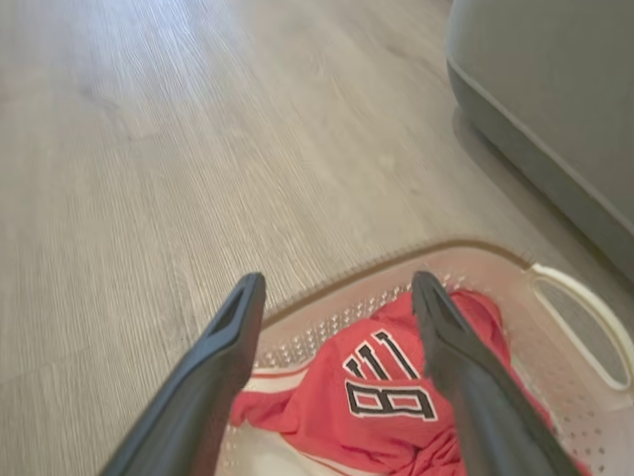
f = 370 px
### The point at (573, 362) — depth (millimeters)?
roughly 270 mm

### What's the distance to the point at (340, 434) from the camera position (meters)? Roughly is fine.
roughly 0.27 m

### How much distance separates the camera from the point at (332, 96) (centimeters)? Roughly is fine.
roughly 64 cm

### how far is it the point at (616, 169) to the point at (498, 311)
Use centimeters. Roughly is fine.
roughly 18 cm

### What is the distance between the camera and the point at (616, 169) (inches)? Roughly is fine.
roughly 13 in

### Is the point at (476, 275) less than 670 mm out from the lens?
yep

